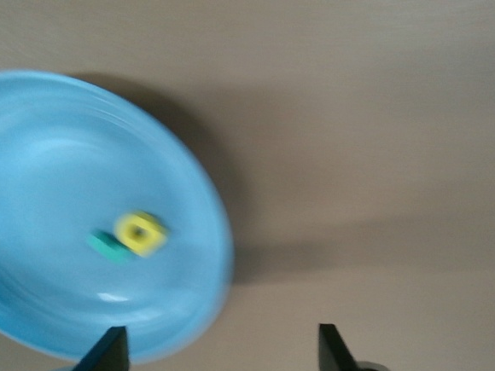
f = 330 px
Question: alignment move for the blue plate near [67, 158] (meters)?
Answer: left: 0.099m, then up: 0.089m

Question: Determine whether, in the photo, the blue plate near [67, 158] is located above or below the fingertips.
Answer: above

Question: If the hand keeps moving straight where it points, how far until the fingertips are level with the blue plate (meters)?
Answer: ~0.044m

